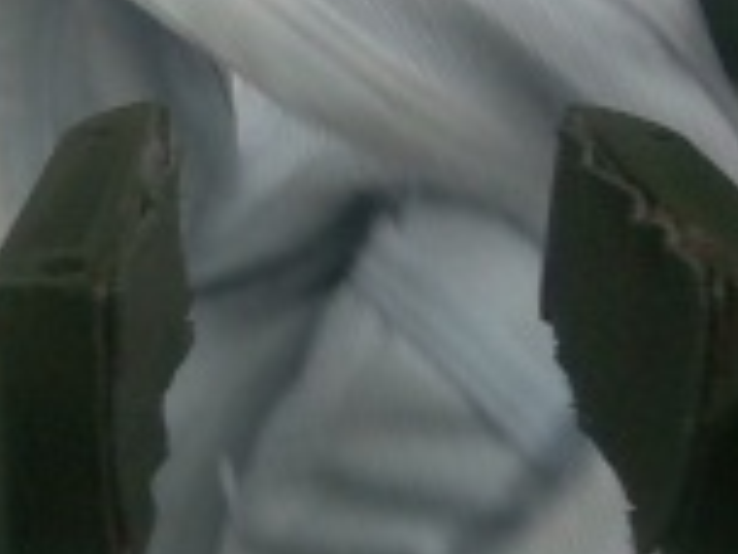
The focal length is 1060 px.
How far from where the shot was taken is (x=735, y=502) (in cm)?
7.8

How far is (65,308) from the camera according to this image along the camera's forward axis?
0.232ft

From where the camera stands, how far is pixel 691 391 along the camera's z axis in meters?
0.075

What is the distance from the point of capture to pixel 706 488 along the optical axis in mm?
76

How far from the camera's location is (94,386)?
0.239 ft

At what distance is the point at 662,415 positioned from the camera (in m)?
0.079

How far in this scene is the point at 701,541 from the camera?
3.08 inches

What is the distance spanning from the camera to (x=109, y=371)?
0.241 ft

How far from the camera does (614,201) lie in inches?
3.46
